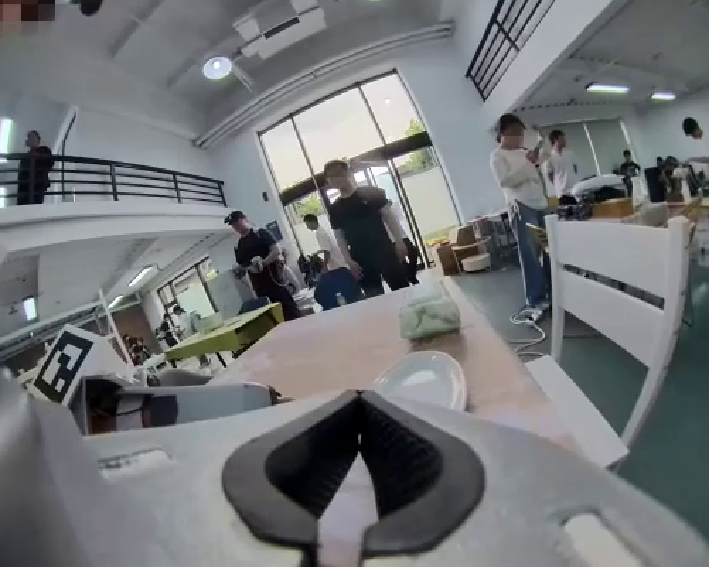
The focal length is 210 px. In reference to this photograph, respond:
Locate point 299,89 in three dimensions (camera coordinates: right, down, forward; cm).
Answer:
(-118.2, -405.7, 350.6)

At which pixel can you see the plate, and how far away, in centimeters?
[425,379], 25.6 centimeters

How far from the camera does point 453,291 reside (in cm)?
52.0

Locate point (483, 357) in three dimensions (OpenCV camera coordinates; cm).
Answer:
(17.6, 10.1, 25.8)

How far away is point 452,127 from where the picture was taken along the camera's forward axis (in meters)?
3.468

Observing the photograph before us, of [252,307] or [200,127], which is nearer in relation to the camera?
[252,307]

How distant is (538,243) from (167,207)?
500.5cm

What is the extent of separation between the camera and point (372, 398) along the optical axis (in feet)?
0.310

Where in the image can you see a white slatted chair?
(613, 286)

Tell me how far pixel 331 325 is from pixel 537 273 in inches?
64.92

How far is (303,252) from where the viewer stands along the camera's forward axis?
15.332ft

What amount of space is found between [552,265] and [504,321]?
1.386 meters

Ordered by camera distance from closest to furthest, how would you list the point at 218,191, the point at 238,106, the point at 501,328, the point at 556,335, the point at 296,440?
the point at 296,440, the point at 556,335, the point at 501,328, the point at 238,106, the point at 218,191

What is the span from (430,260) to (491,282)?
1907 millimetres

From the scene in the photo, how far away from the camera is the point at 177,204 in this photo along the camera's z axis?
3.135 m

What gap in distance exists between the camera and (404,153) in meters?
3.911

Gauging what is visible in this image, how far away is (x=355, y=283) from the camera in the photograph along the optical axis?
5.920 feet

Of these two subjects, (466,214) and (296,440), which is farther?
(466,214)

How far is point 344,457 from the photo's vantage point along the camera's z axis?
87 mm
